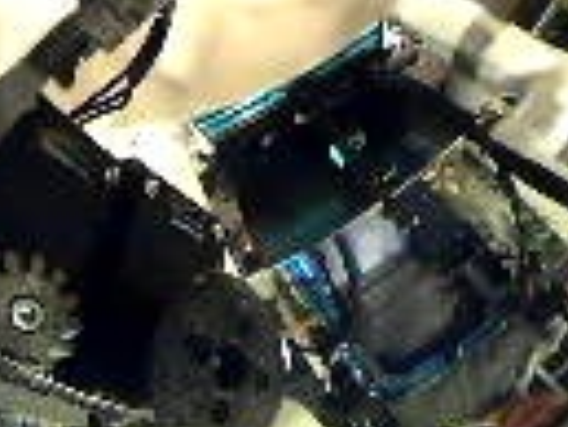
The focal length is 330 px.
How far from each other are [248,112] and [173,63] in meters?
0.232

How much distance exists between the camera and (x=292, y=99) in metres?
0.514

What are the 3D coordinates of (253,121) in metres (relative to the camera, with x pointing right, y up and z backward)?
(-0.046, 0.136, -0.516)

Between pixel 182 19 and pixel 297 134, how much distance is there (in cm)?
37.4

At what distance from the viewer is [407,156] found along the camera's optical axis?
50.2 cm

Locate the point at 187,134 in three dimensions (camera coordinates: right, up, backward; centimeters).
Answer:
(-12.7, 9.7, -44.7)

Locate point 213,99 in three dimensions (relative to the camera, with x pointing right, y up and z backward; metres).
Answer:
(-0.070, 0.110, -0.331)

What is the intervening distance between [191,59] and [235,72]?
54 millimetres

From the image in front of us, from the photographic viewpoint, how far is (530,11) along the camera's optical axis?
3069 mm

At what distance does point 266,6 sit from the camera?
0.253 metres

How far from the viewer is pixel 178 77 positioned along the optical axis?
0.280m

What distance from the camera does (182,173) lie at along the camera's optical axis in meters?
0.418

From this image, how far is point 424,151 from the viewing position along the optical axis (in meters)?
0.494

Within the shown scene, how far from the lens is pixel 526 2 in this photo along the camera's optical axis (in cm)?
277.4

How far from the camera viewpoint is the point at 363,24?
1.137ft

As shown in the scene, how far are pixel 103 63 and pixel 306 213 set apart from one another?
0.357m

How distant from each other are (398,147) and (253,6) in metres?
0.340
